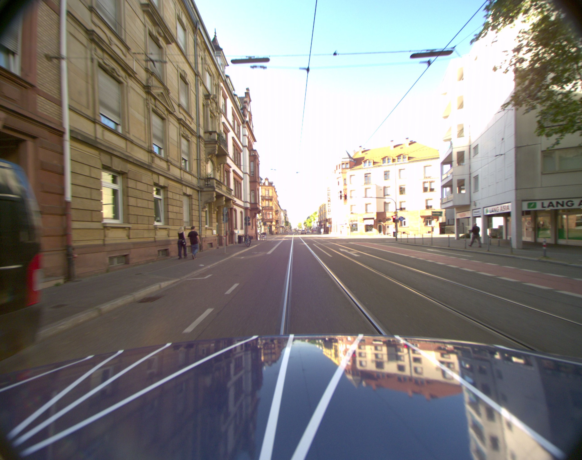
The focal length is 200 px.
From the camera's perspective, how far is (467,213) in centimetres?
2118

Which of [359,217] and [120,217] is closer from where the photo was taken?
[120,217]

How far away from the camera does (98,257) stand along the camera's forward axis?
7147 millimetres

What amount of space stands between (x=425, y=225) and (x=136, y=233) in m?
48.4

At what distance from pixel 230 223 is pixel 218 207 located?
507 centimetres

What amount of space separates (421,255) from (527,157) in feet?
31.3

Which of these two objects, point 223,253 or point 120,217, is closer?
point 120,217

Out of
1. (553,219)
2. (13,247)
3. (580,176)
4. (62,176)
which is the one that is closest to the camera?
(13,247)

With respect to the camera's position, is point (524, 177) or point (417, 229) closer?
point (524, 177)

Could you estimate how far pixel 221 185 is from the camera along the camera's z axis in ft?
54.7

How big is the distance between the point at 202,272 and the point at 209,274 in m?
0.72

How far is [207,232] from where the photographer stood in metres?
16.0

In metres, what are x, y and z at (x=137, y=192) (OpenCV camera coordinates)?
(-6.86, -1.75, 9.07)

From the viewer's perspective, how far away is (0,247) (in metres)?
2.02

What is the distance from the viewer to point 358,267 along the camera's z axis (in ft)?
28.2

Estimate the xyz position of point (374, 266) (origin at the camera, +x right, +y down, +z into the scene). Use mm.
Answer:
(3599, 1470, 8924)

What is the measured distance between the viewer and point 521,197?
1333cm

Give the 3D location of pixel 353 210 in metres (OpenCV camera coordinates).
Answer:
(13.07, -4.62, 43.90)

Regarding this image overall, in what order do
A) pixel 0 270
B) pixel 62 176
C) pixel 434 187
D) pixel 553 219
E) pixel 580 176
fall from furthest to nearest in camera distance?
pixel 434 187
pixel 553 219
pixel 580 176
pixel 62 176
pixel 0 270

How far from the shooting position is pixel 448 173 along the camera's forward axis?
22531 mm

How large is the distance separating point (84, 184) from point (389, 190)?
48677 mm

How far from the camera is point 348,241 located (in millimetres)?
26230

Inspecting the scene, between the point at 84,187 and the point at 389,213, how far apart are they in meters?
48.0
